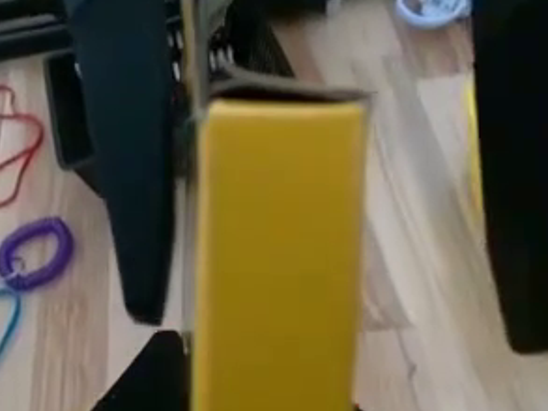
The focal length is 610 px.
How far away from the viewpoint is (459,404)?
0.323 meters

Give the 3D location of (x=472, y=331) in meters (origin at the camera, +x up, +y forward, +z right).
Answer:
(-0.068, 0.347, 0.103)

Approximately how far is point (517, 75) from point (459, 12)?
40.1 centimetres

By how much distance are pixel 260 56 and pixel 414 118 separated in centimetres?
11.1

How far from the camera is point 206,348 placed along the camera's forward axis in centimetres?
5.1

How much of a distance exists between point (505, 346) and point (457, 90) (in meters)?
0.187

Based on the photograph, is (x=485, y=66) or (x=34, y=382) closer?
(x=485, y=66)

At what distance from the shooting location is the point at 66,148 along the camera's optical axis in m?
0.367

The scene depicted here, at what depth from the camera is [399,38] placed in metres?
0.488

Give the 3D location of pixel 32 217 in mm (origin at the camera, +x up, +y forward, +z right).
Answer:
(-8, 401, -167)

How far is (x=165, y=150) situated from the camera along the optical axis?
71 mm

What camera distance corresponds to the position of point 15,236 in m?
0.386

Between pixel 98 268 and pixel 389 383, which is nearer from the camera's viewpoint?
pixel 389 383

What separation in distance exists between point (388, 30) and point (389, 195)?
0.155m

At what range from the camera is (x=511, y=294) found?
0.265ft

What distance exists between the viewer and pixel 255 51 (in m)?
0.445

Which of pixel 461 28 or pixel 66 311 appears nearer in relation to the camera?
pixel 66 311

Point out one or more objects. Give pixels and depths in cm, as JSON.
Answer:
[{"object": "crayon box", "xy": [277, 318], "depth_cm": 5.1}]
